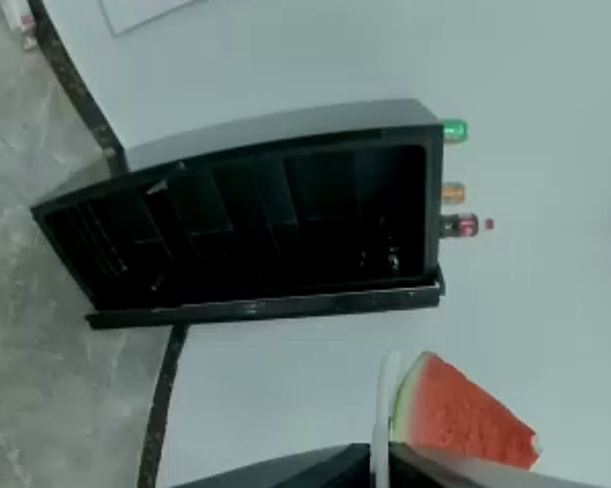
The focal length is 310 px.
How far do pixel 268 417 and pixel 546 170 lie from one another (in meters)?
1.253

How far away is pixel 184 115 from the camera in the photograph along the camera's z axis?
3.032 ft

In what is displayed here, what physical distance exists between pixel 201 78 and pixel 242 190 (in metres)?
0.344

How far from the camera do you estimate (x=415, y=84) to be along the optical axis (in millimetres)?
761

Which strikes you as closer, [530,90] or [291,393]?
[530,90]

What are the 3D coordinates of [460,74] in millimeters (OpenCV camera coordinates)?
(386, -468, 715)

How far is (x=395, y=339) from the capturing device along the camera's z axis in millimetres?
994

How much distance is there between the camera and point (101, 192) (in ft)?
2.298

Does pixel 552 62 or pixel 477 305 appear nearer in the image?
pixel 552 62

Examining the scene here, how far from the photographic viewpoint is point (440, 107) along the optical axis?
0.783 meters

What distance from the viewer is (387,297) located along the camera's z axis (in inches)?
27.89

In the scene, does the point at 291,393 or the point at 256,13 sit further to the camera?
the point at 291,393

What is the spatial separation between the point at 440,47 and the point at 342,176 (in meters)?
0.443

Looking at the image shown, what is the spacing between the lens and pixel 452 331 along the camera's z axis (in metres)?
0.946

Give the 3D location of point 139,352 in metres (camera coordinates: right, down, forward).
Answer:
(-0.654, 0.394, 1.130)

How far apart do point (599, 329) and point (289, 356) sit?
3.797ft

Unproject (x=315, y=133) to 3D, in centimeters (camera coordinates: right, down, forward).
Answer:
(1.4, -20.6, 57.5)

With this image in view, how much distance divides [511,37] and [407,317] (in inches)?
36.53

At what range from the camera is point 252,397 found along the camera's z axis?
1.019 metres

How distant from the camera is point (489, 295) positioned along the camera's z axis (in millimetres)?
985

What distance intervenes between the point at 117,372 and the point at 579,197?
177.2cm
